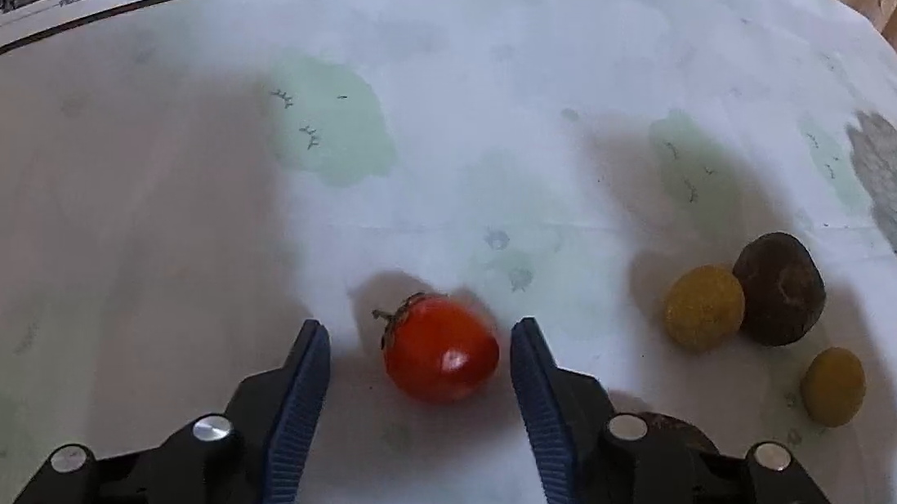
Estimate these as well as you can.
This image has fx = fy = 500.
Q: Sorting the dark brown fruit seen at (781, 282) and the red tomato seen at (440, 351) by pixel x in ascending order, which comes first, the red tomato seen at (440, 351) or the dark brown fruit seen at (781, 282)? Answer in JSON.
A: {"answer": "the red tomato"}
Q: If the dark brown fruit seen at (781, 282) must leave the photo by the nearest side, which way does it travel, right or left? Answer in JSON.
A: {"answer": "right"}
